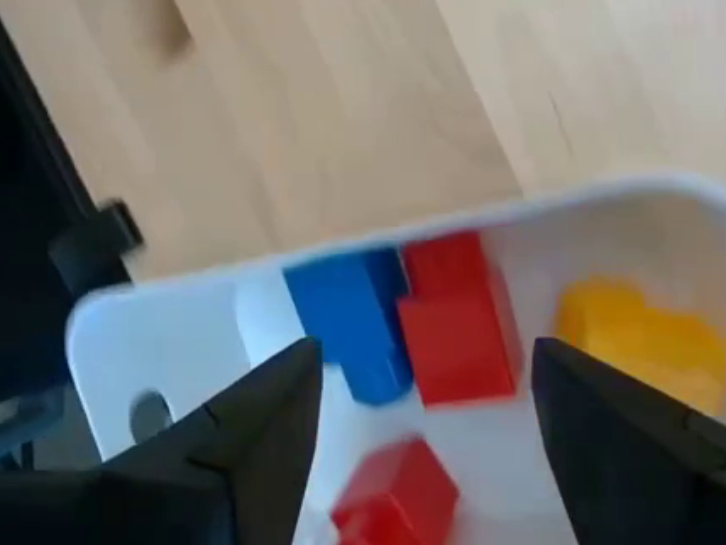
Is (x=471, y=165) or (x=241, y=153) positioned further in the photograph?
(x=241, y=153)

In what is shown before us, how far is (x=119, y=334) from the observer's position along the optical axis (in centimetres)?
18.9

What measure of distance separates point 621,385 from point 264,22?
191 millimetres

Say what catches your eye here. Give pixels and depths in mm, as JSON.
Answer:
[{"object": "white tray", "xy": [170, 346], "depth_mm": 213}, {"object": "blue block", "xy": [357, 322], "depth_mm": 188}]

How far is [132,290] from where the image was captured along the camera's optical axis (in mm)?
165

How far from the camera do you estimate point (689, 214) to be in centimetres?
17.1

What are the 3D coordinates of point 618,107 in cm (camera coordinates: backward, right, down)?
(-17.2, 8.2, -5.3)

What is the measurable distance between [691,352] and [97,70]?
0.873 ft

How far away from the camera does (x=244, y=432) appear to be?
6.7 centimetres

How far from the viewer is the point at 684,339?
171 millimetres

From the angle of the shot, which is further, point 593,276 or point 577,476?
point 593,276

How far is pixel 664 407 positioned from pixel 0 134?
1.789 ft

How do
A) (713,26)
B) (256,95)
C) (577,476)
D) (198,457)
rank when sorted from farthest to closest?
(256,95), (713,26), (577,476), (198,457)

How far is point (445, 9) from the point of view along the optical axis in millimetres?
186

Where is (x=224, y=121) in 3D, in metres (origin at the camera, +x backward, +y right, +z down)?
(-0.230, -0.058, -0.064)

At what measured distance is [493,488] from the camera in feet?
0.716

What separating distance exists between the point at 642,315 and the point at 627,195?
0.040 meters

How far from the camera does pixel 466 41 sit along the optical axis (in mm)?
185
